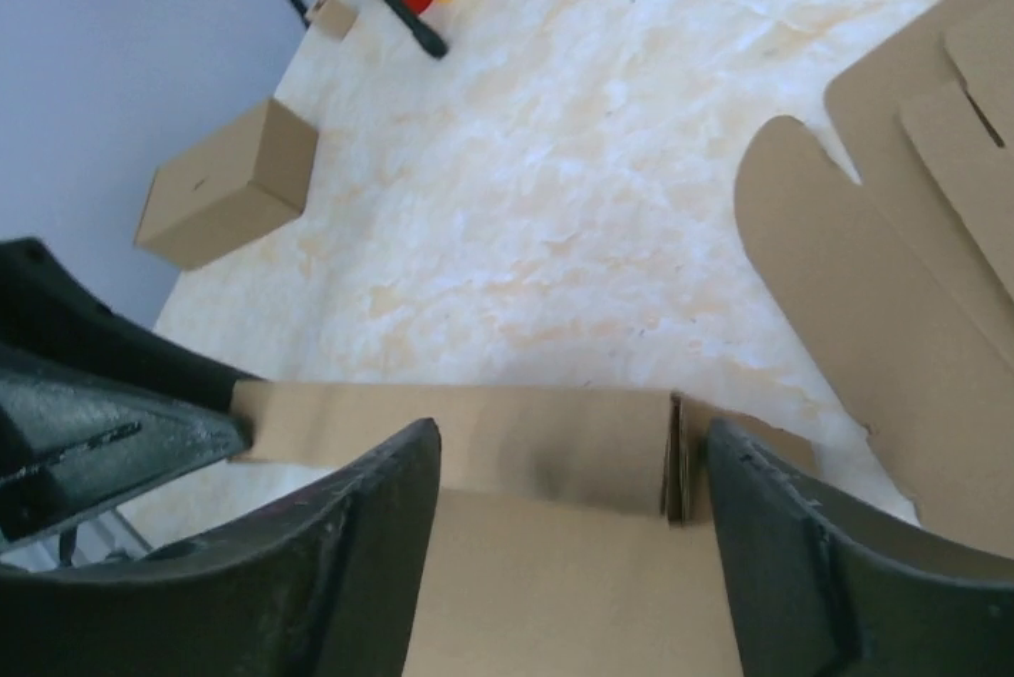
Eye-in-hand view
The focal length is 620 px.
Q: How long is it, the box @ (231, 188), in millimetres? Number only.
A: 197
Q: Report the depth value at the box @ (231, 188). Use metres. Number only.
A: 0.511
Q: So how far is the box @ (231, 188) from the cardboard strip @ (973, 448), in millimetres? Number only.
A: 552
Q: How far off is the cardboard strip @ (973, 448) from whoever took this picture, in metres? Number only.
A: 0.227
